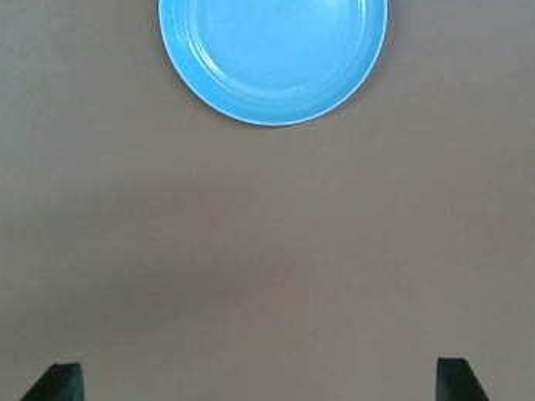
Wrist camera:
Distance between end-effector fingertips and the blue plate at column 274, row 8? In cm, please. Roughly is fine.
~42 centimeters
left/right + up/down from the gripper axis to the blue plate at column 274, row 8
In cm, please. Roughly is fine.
left: 1 centimeter, up: 16 centimeters
